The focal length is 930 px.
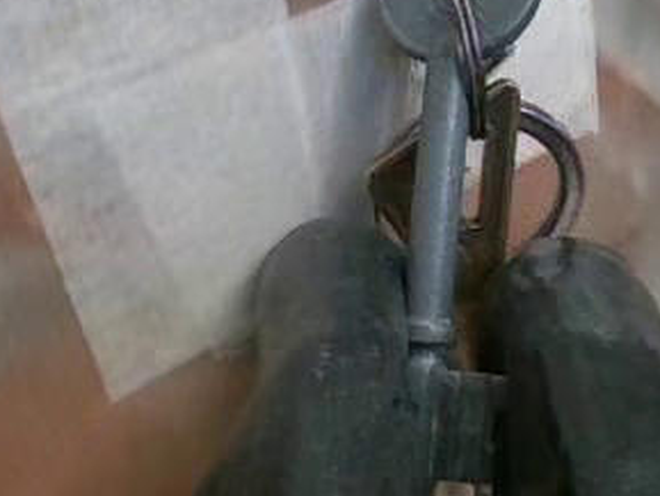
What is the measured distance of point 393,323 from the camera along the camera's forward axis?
0.093 m

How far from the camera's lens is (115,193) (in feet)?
0.285

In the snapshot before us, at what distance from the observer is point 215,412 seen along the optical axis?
10.0 centimetres

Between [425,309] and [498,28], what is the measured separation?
0.034m

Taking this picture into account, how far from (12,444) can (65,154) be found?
0.027 meters

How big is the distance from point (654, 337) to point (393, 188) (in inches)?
1.56

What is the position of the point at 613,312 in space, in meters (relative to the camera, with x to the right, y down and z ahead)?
(0.026, 0.006, 0.082)

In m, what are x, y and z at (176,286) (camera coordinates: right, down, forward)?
(-0.015, 0.004, 0.094)

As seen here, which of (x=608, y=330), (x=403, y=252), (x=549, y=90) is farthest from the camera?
(x=549, y=90)

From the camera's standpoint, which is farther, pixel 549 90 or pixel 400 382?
pixel 549 90

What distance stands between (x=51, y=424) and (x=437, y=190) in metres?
0.046

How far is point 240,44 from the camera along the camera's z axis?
9.3 centimetres

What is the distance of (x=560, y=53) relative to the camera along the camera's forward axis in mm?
132

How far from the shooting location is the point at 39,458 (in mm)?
88

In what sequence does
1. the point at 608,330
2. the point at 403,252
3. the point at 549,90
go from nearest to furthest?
the point at 608,330, the point at 403,252, the point at 549,90

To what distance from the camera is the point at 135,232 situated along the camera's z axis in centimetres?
8.9

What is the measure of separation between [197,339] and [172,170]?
0.018 metres

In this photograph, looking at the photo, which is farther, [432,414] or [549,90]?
[549,90]

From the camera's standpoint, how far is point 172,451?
0.098 meters

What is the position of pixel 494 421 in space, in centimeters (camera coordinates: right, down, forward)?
(1.6, 1.7, 9.1)

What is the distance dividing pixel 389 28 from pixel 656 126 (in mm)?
79

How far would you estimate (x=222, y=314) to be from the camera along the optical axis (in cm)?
9.8

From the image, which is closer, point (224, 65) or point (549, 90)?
point (224, 65)
